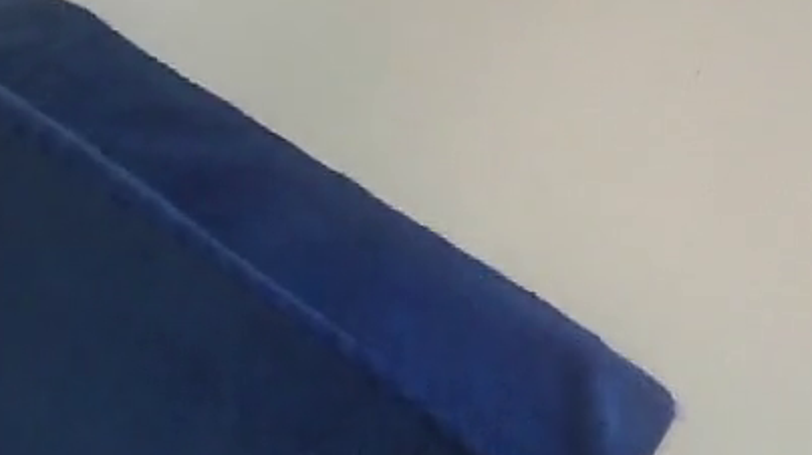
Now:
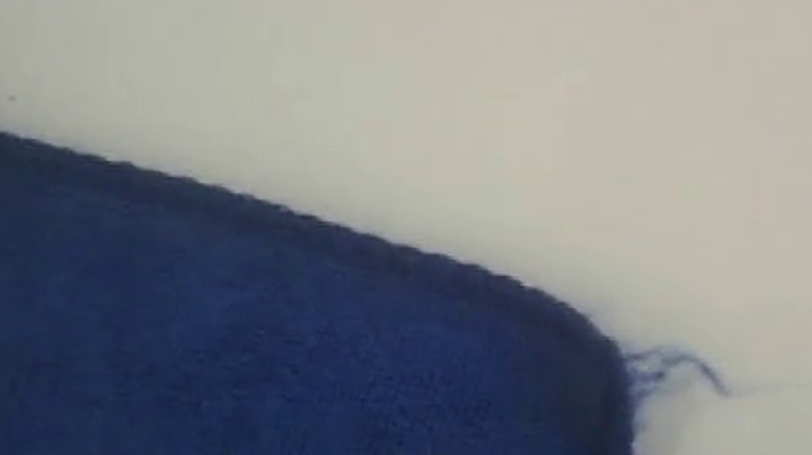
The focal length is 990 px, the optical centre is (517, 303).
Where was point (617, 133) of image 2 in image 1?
[716, 242]
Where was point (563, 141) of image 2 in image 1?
[695, 237]
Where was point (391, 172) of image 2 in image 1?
[626, 225]
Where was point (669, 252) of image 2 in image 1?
[725, 291]
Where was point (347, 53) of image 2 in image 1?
[619, 175]
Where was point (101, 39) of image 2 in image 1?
[522, 135]
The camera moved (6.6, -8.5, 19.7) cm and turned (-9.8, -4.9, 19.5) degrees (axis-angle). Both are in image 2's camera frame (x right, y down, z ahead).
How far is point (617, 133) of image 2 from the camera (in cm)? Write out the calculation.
Same point in image 1: (716, 242)
Lens distortion: small
With the camera's turn undone = (716, 242) rotated by (9.8, 4.9, -19.5) degrees = (749, -13)
Shift in y = -13 - 133 = -146 px
Pixels from centre = -13 - 303 = -316 px
Depth = (focal length * move down - pixels from centre * move ahead) / shift = (990 * (-8.5) - (-316) * 19.7) / (-146) = (-8415 - (-6225.2)) / (-146) = -2189.8 / (-146) = 15.0 cm
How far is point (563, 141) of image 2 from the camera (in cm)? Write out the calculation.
Same point in image 1: (695, 237)
Lens distortion: small
With the camera's turn undone = (695, 237) rotated by (9.8, 4.9, -19.5) degrees = (726, -10)
Shift in x = 726 - 563 = 163 px
Pixels from centre = 726 - 517 = 209 px
Depth = (focal length * move right - pixels from centre * move ahead) / shift = (990 * 6.6 - 209 * 19.7) / 163 = (6534 - 4117.3) / 163 = 2416.7 / 163 = 14.8 cm
